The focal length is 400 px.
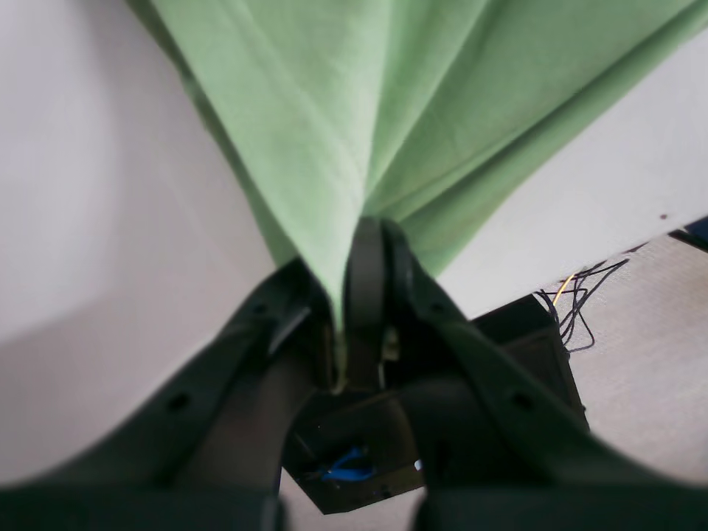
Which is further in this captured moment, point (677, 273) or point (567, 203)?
point (677, 273)

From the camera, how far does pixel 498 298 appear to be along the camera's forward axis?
0.595 ft

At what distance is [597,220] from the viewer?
166 millimetres

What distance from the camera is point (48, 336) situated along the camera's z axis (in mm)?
189

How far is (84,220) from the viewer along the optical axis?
163mm

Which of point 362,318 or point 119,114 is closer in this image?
point 362,318

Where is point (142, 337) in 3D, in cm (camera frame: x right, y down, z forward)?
(-10.0, 3.4, 18.9)

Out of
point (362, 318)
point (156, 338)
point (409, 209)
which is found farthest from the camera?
point (156, 338)

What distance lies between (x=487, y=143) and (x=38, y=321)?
20.9 cm

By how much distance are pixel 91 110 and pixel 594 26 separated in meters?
0.172

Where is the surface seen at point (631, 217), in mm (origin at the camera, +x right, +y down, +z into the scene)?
(115, -20, 165)

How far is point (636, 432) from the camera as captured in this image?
1287 millimetres

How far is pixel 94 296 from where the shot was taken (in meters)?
0.179

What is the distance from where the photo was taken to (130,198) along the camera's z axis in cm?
15.9

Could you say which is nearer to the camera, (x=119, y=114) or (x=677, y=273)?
(x=119, y=114)

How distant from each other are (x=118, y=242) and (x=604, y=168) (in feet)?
0.652

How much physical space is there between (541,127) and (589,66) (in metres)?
0.022

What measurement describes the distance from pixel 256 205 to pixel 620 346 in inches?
50.31

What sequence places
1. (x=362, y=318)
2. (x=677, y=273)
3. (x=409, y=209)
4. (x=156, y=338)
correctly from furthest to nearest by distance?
(x=677, y=273), (x=156, y=338), (x=409, y=209), (x=362, y=318)

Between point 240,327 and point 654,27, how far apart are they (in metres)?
0.161

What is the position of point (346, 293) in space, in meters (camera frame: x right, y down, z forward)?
(-0.002, 0.007, 0.097)

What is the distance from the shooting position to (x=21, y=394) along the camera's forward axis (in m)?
0.206

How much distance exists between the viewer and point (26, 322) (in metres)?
0.186
